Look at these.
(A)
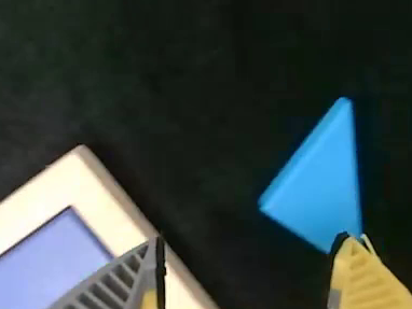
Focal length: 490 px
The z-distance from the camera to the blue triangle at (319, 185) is 12.6 cm.
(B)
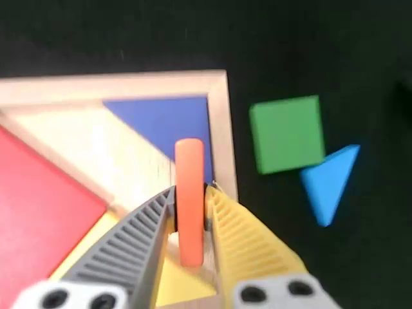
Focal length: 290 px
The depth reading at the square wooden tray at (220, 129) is 14.9 cm.
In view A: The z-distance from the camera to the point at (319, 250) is 13.5 cm.
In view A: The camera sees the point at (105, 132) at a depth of 12.4 cm.
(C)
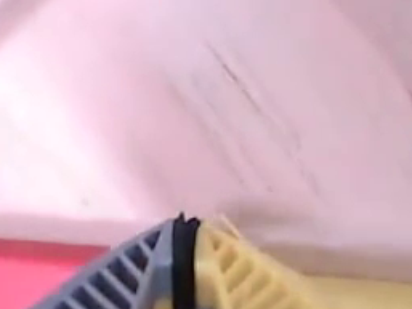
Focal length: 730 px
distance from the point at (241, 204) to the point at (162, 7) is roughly 3.8 cm
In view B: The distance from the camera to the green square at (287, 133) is 15.0 cm.
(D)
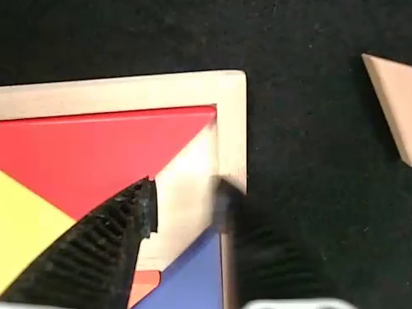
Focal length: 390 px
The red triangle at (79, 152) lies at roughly 14.4 cm from the camera.
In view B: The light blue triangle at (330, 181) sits 16.0 cm from the camera.
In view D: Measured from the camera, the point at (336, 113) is 15.7 cm away.
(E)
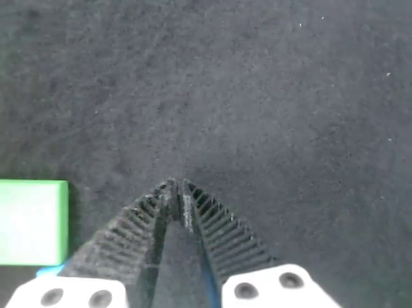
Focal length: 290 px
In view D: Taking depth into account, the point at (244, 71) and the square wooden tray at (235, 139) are 2.6 cm apart.
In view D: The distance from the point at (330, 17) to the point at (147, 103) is 7.2 cm.
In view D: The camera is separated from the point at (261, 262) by 9.4 cm.
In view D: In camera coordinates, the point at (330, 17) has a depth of 14.0 cm.
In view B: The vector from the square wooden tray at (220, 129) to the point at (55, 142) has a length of 7.9 cm.
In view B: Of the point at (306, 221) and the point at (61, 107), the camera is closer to the point at (61, 107).
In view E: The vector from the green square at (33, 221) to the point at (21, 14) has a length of 9.0 cm.
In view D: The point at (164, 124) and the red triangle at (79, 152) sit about 3.4 cm from each other.
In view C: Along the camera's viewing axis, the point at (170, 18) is 12.7 cm out.
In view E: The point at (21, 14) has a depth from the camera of 12.8 cm.
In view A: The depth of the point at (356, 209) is 12.9 cm.
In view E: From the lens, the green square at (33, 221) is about 12.2 cm away.
